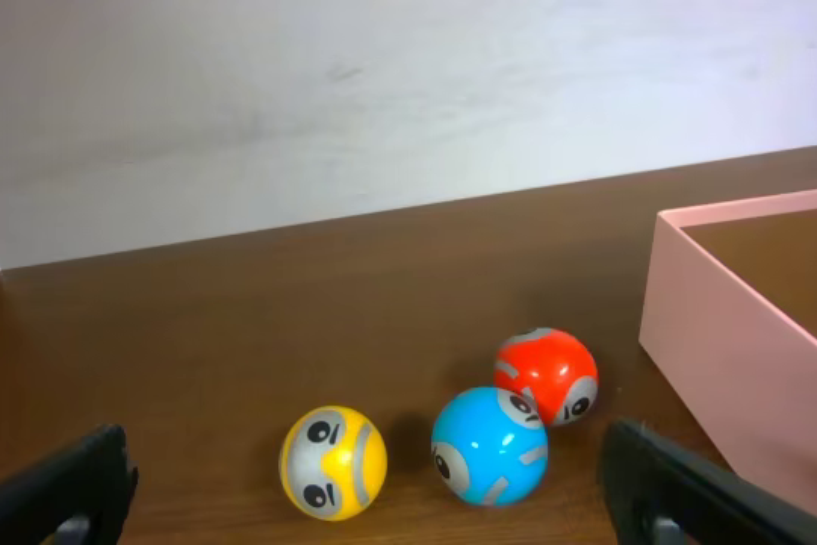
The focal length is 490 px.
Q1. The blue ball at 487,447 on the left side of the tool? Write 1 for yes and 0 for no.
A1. 0

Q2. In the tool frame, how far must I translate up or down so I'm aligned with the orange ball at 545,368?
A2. 9 centimeters down

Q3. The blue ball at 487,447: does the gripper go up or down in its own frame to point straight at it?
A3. down

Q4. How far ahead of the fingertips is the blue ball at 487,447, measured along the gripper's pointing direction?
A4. about 10 centimeters

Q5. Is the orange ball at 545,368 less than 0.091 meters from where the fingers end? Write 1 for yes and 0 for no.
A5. 0

